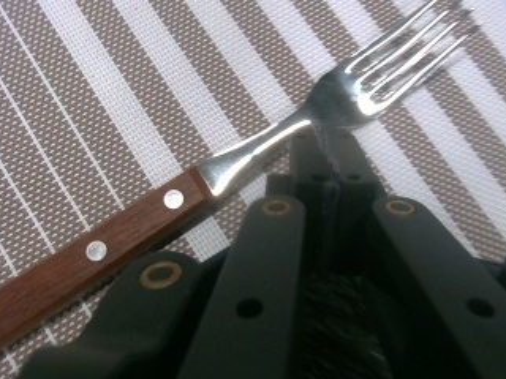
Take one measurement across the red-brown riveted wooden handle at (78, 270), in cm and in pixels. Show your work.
Real size ≈ 1.3 cm
Opposite edges: (63, 248), (89, 286)
Size in the image = √((89 - 63)² + (286 - 248)²) = 46 px
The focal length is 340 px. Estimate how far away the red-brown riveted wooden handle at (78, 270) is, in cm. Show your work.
Distance from the camera = focal length · real size / size in the image = 340 · 1.3 / 46 = 9.6 cm
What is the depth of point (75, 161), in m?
0.12
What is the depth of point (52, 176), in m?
0.11
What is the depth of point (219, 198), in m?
0.11
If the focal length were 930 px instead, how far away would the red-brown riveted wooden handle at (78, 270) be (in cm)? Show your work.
Distance from the camera = focal length · real size / size in the image = 930 · 1.3 / 46 = 26.3 cm
